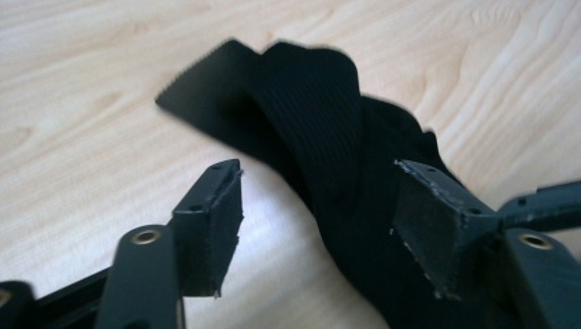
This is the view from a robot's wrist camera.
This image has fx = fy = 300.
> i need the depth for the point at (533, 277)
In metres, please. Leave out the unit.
0.052
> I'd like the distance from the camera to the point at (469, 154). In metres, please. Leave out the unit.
0.177
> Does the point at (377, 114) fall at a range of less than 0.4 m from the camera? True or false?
True.
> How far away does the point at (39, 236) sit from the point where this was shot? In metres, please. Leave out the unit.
0.136
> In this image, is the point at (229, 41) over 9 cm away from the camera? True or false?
True.
